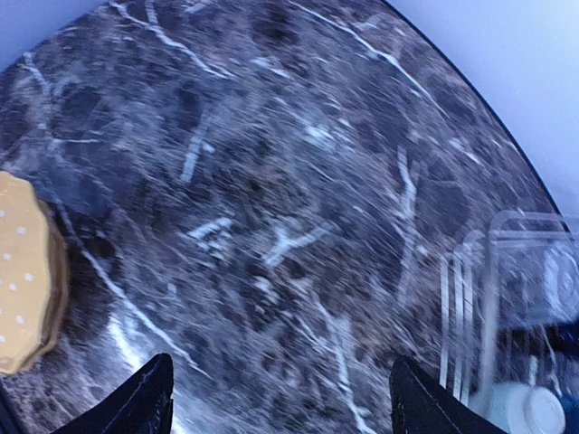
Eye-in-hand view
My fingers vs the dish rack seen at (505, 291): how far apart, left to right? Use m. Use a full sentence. The left/right gap between the gripper fingers and the dish rack seen at (505, 291) measures 0.253 m right.
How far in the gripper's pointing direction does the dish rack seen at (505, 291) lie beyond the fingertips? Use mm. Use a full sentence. Along the gripper's pointing direction, the dish rack seen at (505, 291) lies ahead of the fingertips by 157 mm.
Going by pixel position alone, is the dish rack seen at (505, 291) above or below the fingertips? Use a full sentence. The dish rack seen at (505, 291) appears above the fingertips in the shot.
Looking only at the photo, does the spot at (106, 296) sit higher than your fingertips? Yes.
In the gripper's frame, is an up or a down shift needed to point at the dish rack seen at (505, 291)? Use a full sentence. To aim directly at the dish rack seen at (505, 291), the end effector must shift, in its own frame, down.
